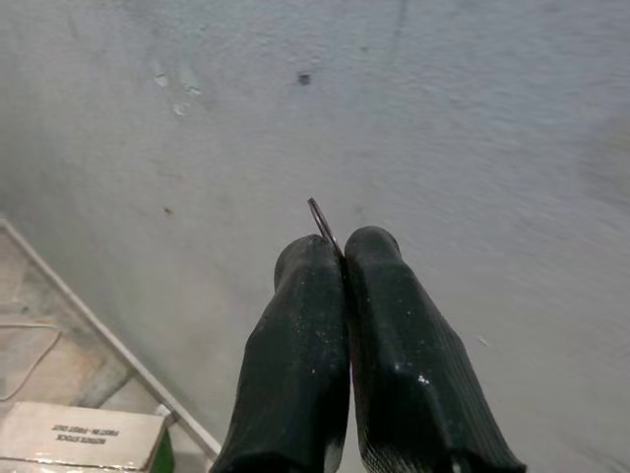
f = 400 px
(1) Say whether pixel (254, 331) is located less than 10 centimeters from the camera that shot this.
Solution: yes
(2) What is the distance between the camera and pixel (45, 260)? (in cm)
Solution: Its depth is about 114.1 centimeters.
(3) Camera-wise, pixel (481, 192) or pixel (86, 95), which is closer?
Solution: Pixel (481, 192), by the look of it.
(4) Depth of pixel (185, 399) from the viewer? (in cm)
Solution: It's roughly 76.8 centimeters from the lens.
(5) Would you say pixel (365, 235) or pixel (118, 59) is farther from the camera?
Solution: Pixel (118, 59), I'd say.
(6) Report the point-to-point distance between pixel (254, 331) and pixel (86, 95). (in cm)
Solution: It comes to 42.1 centimeters.
